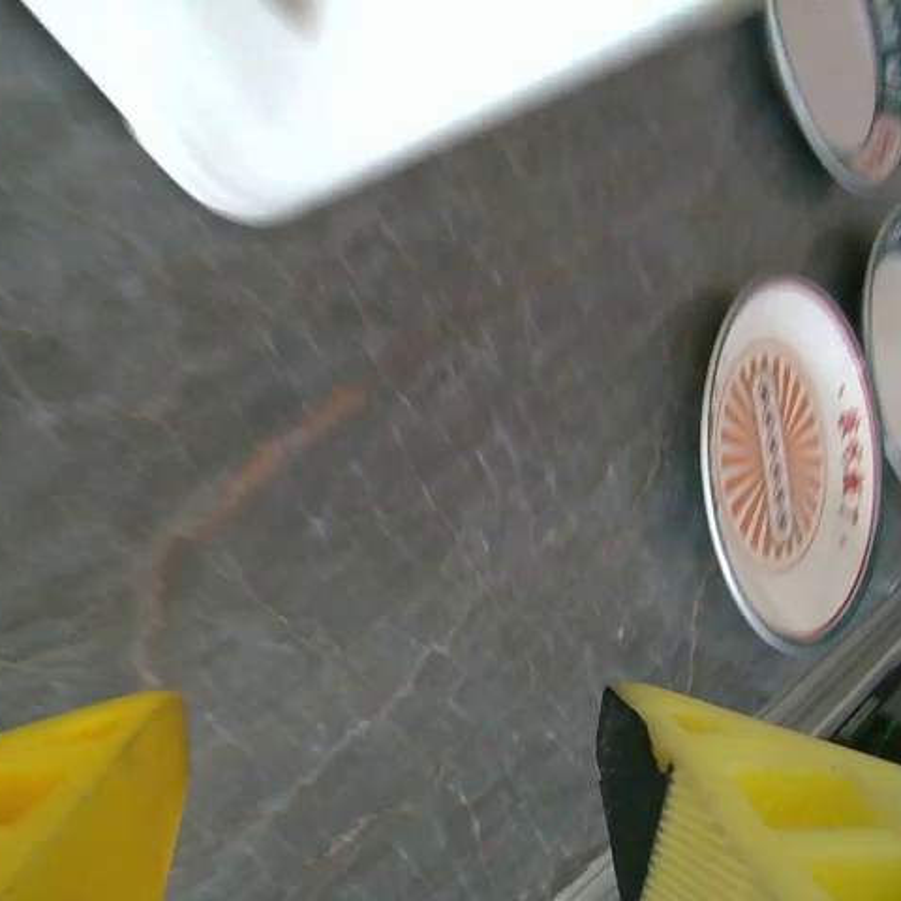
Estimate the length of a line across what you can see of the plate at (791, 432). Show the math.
Actual span ~ 17.7 cm
Edges: (782, 278), (800, 650)
Apparent span = sqrt((800 - 782)**2 + (650 - 278)**2) = 372 px
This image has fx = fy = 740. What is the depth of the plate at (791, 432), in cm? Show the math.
Depth = focal length * actual span / apparent span = 740 * 17.7 / 372 = 35.2 cm
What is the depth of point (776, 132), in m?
0.392
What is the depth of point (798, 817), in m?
0.071
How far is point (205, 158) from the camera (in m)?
0.174
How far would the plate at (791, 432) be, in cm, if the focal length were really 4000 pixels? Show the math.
Depth = focal length * actual span / apparent span = 4000 * 17.7 / 372 = 190.3 cm
